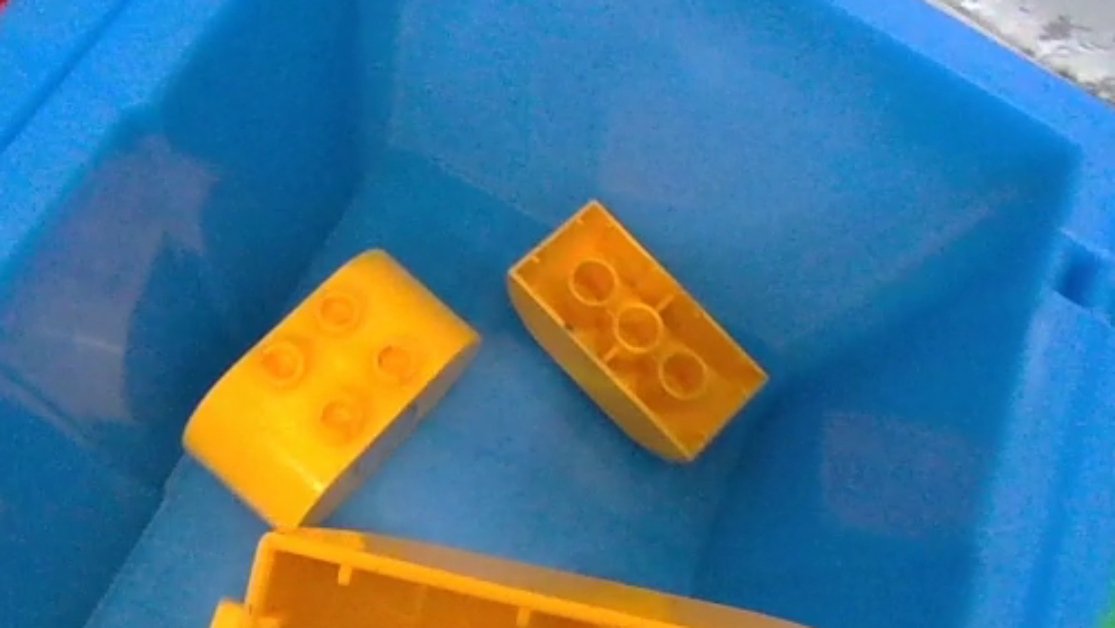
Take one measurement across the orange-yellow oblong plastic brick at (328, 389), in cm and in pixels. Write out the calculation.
Real span ≈ 5.9 cm
Edges: (233, 489), (426, 288)
Span in pixels = √((426 − 233)² + (489 − 288)²) = 279 px
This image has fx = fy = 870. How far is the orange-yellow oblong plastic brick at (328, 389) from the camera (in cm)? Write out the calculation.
Depth = focal length × real span ÷ span in pixels = 870 × 5.9 ÷ 279 = 18.4 cm
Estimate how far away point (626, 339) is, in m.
0.22
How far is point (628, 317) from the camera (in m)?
0.22
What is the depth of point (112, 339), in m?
0.14
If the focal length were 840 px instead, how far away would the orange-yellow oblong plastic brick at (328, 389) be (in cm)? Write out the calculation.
Depth = focal length × real span ÷ span in pixels = 840 × 5.9 ÷ 279 = 17.8 cm
